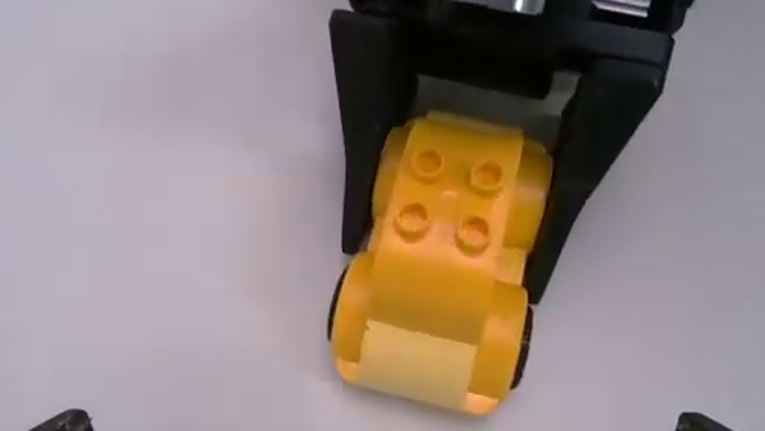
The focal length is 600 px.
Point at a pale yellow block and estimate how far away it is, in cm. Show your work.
Location: (412, 364)
Opposite edges: (363, 352), (471, 379)
Apparent size = √((471 − 363)² + (379 − 352)²) = 111 px
Real size ≈ 3.3 cm
Depth = focal length × real size ÷ apparent size = 600 × 3.3 ÷ 111 = 17.8 cm
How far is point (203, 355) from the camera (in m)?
0.208
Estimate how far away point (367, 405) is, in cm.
19.8
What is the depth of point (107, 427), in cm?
20.0
